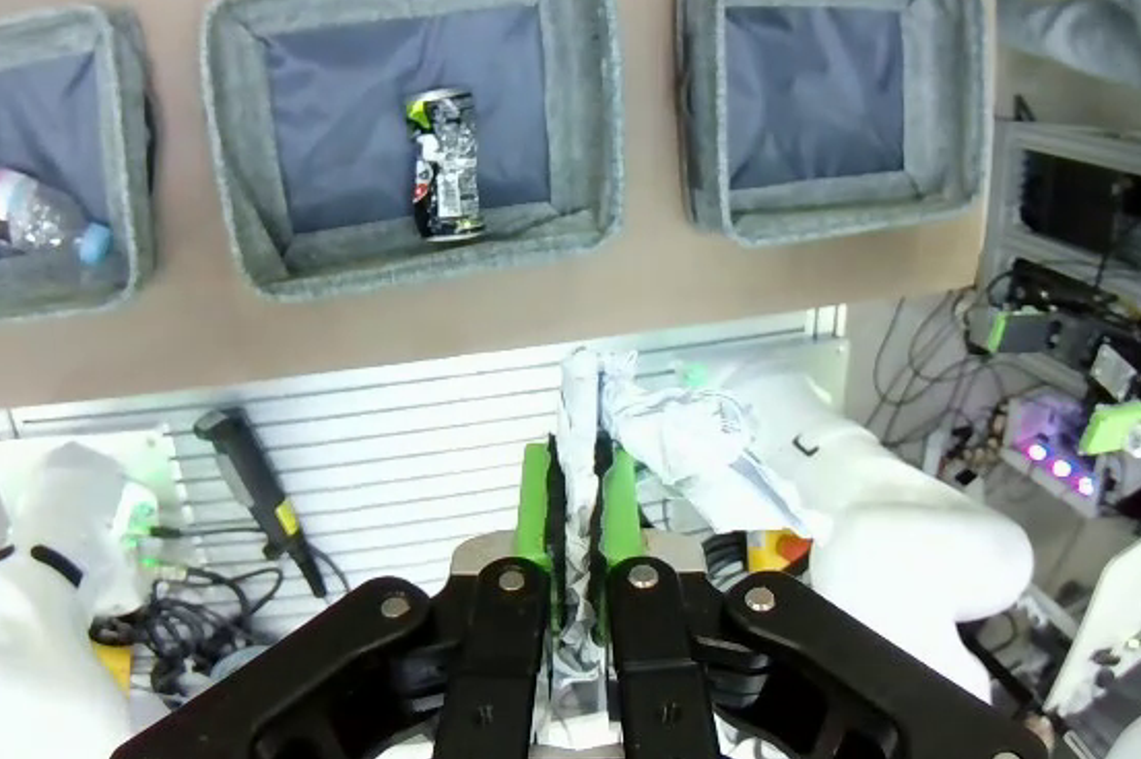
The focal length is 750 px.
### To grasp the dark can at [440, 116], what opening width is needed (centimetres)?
roughly 4.6 cm

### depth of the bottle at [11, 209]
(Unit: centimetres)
roughly 47.2 cm

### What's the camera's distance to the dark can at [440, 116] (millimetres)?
roughly 530 mm

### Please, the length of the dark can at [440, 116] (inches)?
roughly 4.3 in

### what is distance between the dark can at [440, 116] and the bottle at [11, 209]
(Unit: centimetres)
roughly 34.1 cm

